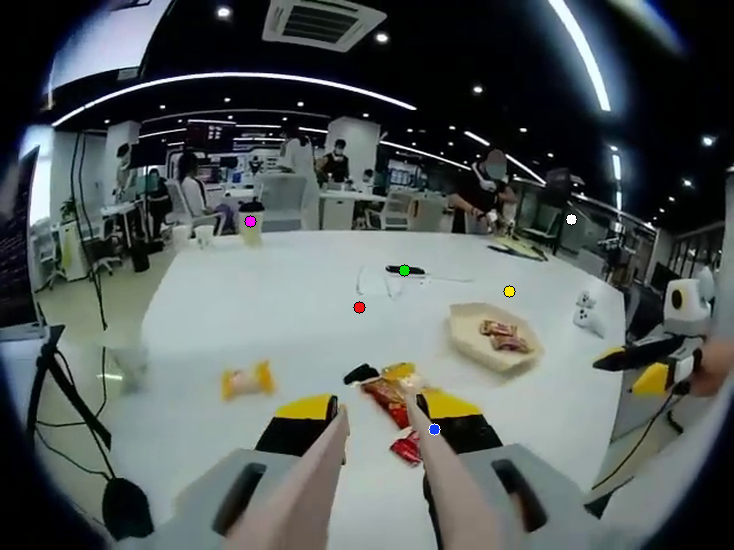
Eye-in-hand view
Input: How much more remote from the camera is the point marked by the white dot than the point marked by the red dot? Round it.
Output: Roughly 326 centimetres
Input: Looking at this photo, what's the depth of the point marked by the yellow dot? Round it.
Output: Roughly 71 centimetres
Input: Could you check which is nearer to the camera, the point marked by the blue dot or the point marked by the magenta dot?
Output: The point marked by the blue dot
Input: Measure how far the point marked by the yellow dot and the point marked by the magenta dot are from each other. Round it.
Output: Roughly 87 centimetres
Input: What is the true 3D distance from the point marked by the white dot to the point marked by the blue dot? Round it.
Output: Roughly 578 centimetres
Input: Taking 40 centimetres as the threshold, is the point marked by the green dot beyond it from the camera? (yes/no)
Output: Yes
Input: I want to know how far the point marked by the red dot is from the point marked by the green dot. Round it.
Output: Roughly 25 centimetres
